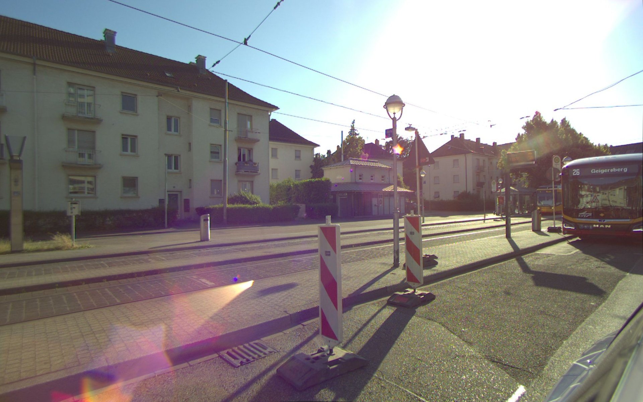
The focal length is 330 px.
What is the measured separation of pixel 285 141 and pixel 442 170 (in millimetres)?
33370

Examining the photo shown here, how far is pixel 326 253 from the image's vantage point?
1012cm

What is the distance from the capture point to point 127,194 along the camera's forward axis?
931 inches

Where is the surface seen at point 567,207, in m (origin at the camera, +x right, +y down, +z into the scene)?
(9.80, 0.38, 13.03)

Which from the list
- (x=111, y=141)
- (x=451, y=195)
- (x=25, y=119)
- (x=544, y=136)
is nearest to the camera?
(x=25, y=119)

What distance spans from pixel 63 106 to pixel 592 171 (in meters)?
28.2

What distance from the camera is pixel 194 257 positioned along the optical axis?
9195 millimetres

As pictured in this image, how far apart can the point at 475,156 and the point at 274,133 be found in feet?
121

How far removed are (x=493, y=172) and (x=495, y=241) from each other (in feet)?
207

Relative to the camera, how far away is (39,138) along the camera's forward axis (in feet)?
66.8

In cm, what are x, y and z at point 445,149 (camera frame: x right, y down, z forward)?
(2512, -904, 6526)

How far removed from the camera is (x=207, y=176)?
89.8 feet

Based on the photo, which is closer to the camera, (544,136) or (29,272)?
(29,272)

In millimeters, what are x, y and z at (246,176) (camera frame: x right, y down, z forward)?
(-6310, -1746, 29691)

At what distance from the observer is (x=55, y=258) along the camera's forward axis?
31.1 feet

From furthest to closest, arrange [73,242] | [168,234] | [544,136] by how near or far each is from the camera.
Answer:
[544,136], [168,234], [73,242]

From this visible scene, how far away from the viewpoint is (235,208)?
24.1 meters

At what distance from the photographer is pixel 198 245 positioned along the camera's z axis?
1212 cm

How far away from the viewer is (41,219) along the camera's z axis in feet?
56.7

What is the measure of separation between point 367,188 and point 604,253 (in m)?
24.4

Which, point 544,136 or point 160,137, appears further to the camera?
point 544,136

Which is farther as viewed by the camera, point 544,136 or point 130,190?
point 544,136

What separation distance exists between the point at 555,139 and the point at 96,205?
5677 cm
